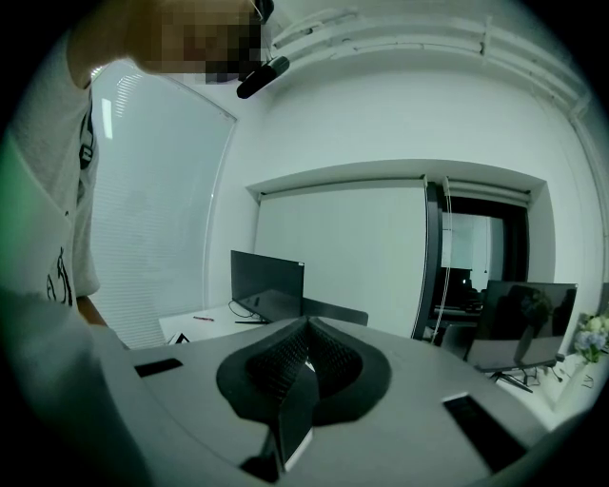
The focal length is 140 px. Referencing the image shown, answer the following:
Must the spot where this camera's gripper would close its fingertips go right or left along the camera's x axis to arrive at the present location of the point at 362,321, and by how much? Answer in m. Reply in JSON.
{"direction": "right", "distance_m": 0.268}

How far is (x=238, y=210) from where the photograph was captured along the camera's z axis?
118.7cm

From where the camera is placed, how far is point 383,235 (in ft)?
2.580

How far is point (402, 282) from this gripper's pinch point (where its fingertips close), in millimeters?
834

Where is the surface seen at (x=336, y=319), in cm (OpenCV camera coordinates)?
(15.0, 36.8, 64.8)

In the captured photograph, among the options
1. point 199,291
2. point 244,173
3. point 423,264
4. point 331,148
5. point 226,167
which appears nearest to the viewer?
point 423,264

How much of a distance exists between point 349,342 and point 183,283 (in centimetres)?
121.1

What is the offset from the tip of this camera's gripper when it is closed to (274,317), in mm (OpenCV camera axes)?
(-161, 341, 608)

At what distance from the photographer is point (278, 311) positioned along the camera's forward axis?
69.2 cm

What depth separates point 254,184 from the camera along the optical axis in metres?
1.151

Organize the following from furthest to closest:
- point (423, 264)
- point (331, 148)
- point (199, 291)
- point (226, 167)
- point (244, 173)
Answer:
point (244, 173), point (226, 167), point (199, 291), point (331, 148), point (423, 264)

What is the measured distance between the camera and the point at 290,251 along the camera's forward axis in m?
1.094

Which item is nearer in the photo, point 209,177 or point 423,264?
point 423,264

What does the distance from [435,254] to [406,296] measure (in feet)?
1.002

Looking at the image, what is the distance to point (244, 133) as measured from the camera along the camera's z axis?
43.74 inches

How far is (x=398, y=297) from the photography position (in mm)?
712

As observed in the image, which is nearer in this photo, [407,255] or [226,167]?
[407,255]

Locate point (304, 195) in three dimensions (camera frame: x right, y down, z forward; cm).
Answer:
(-1.3, -37.7, 107.9)

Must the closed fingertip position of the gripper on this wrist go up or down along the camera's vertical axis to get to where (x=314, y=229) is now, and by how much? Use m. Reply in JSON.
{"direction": "up", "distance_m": 0.155}

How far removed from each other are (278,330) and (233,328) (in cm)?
92.0

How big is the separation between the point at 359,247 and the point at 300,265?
17.15 inches

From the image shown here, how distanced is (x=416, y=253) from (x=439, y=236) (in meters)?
0.227

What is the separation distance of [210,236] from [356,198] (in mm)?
1104

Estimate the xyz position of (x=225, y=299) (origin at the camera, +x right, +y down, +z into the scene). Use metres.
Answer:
(-0.704, 0.482, 1.113)

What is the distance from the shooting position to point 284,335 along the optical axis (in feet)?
0.258

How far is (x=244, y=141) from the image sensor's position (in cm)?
112.8

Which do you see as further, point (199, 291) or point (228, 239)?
point (228, 239)
